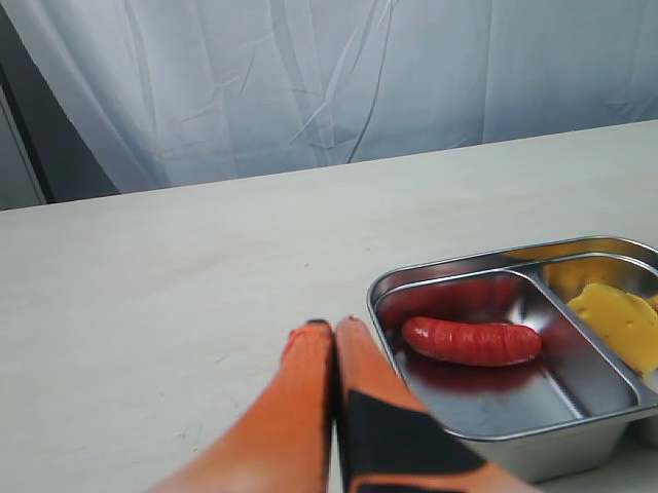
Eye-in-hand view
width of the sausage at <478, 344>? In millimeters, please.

27 mm

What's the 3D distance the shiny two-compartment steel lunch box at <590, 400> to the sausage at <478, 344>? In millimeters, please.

72 mm

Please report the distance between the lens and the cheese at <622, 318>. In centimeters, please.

33.7 cm

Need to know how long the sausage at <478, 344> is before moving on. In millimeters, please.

92 mm

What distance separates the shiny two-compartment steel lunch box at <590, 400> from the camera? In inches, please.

12.3 in

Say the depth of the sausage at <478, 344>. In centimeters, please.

34.8 cm

